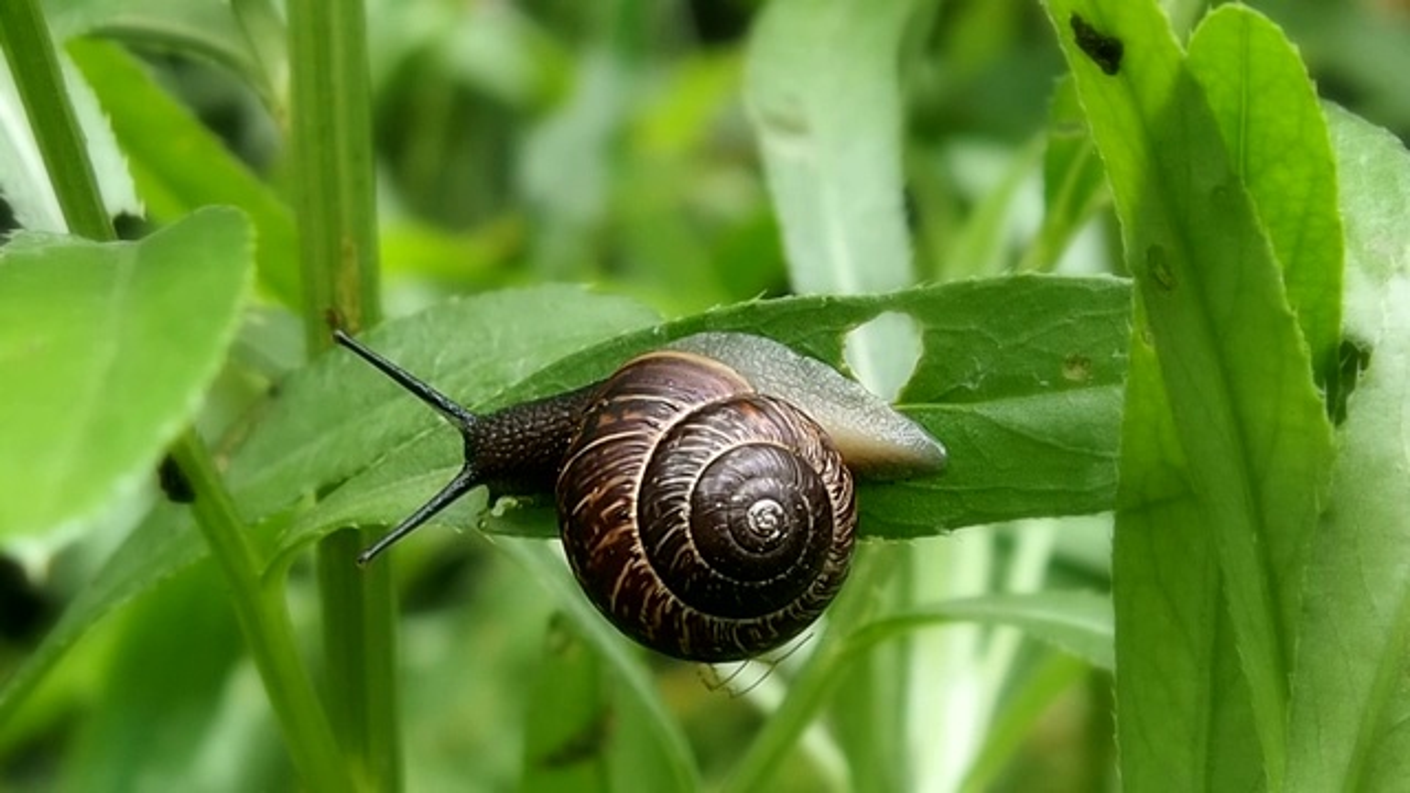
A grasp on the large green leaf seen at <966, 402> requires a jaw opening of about 0.016m.
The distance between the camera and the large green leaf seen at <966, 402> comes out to 0.189m.
